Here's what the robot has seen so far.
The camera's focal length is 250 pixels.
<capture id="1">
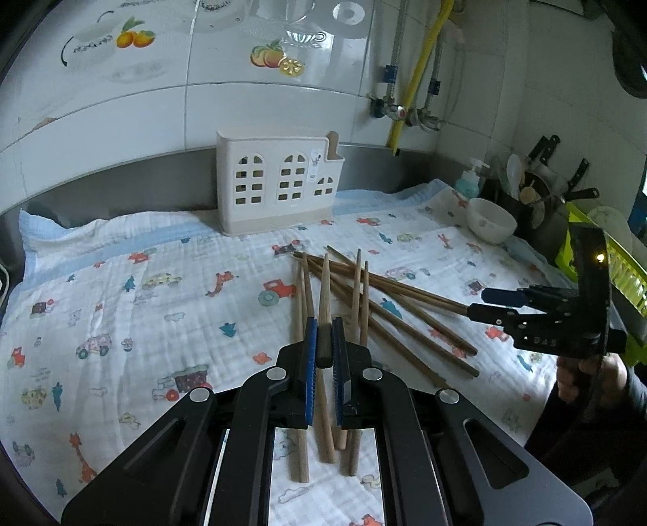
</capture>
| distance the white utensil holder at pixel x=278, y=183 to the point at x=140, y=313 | 0.241 m |
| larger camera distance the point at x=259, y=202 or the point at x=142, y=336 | The point at x=259, y=202 |
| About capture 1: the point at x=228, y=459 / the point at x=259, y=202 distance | 0.327 m |
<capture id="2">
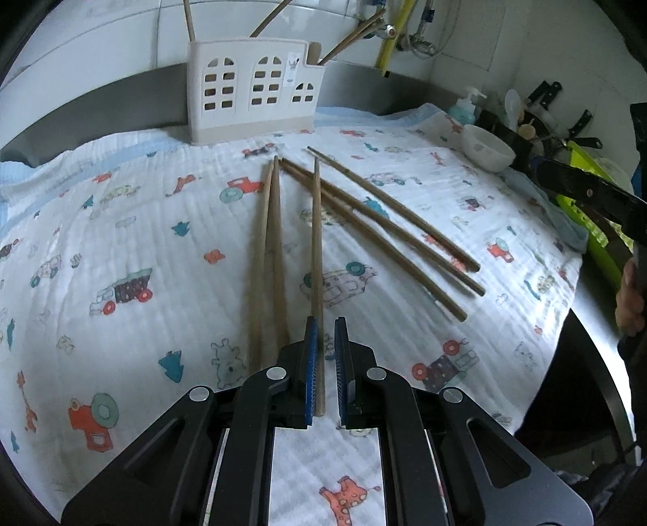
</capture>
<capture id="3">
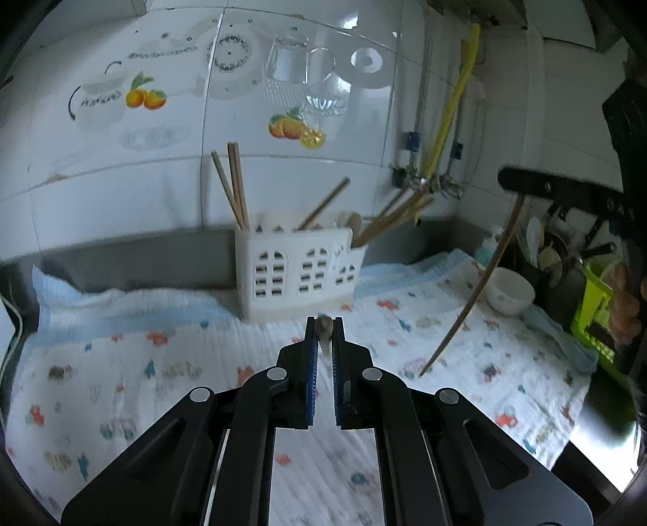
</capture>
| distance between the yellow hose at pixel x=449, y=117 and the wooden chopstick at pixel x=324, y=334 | 0.515 m |
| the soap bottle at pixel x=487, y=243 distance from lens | 0.515 m |
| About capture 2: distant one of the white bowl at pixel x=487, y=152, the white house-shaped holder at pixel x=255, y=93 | The white bowl |
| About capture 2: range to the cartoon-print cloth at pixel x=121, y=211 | 0.173 m |
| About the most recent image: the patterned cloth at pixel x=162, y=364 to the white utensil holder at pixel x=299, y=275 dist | 0.221 m |
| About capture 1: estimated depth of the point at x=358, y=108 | 0.446 m |
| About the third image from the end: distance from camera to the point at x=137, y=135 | 0.260 m |
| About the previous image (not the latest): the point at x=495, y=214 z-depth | 0.284 m |
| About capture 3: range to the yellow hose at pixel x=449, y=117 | 0.410 m |
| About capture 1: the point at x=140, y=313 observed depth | 0.204 m |
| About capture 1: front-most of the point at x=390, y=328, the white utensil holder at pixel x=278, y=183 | The point at x=390, y=328 |
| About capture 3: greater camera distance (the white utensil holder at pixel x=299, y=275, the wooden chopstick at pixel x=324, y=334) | The white utensil holder |
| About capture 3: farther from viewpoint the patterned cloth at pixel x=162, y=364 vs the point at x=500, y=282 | The point at x=500, y=282 |
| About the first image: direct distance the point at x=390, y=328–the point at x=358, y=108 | 0.436 m |
